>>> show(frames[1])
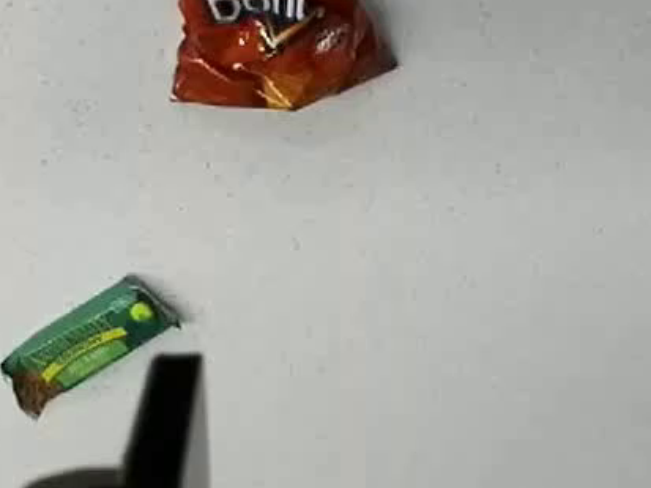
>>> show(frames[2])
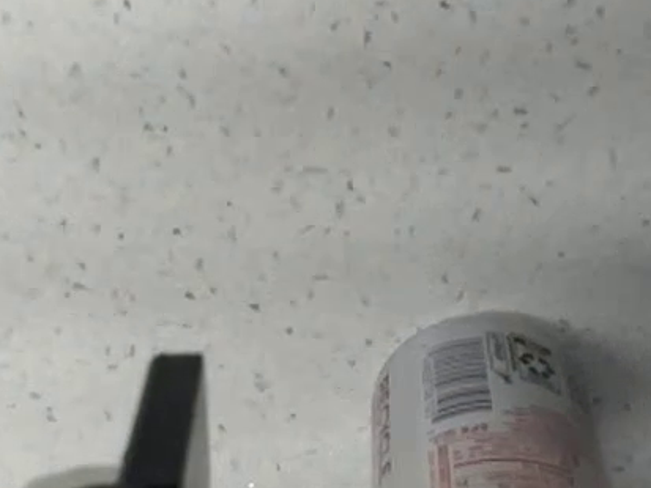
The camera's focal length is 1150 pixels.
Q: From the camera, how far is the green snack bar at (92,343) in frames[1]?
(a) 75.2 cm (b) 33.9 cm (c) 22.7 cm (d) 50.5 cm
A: a
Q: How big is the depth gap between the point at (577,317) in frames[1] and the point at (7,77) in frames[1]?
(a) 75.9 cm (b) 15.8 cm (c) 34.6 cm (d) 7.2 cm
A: b
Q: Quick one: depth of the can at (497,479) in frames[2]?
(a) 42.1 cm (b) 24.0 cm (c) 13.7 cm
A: b
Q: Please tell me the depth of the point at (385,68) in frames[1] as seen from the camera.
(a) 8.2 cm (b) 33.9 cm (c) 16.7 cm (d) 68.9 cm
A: d
